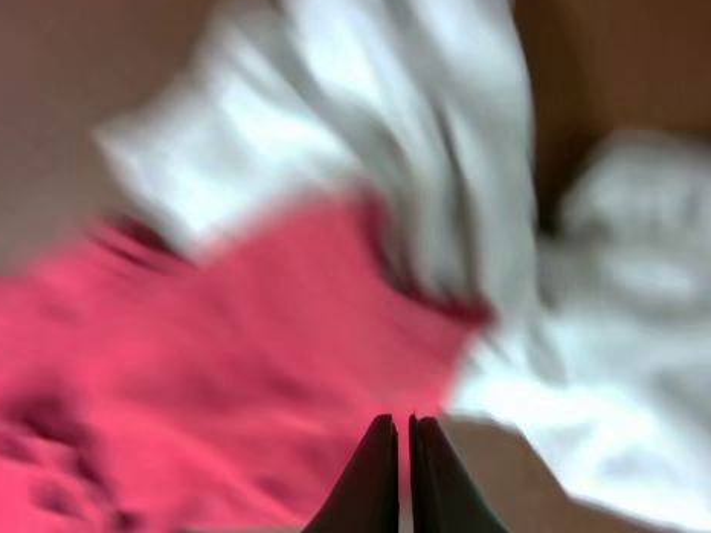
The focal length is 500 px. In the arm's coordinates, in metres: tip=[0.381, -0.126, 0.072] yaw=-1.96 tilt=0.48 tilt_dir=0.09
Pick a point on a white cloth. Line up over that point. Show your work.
White cloth: pixel (662, 289)
Going straight down, the gripper lands at: (468, 353)
Offset right in the picture ≈ 0.062 m
Offset up in the picture ≈ 0.024 m
Picture right, in the arm's axes = (cos(yaw), sin(yaw)) = (cos(-1.96), sin(-1.96)) = (-0.379, -0.925)
Picture up, in the arm's axes = (-sin(yaw), cos(yaw)) = (0.925, -0.379)
Move = offset right × picture right + offset up × picture up = 0.062 × (-0.379, -0.925) + 0.024 × (0.925, -0.379) = (-0.001, -0.066) m
Target = tip + move = (0.381, -0.126) + (-0.001, -0.066) = (0.380, -0.192) m
Distance to move = √((-0.001)² + (-0.066)²) = 0.066 m
Lined up before the move (within 0.02 m)? 0.066 ≥ 0.02, so no
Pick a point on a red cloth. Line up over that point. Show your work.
Red cloth: pixel (159, 382)
Going straight down, the gripper lands at: (468, 353)
Offset right in the picture ≈ -0.136 m
Offset up in the picture ≈ -0.022 m
Picture right, in the arm's axes = (cos(yaw), sin(yaw)) = (cos(-1.96), sin(-1.96)) = (-0.379, -0.925)
Picture up, in the arm's axes = (-sin(yaw), cos(yaw)) = (0.925, -0.379)
Move = offset right × picture right + offset up × picture up = -0.136 × (-0.379, -0.925) + (-0.022) × (0.925, -0.379) = (0.031, 0.134) m
Target = tip + move = (0.381, -0.126) + (0.031, 0.134) = (0.412, 0.008) m
Distance to move = √(0.031² + 0.134²) = 0.138 m
Lined up before the move (within 0.02 m)? 0.138 ≥ 0.02, so no
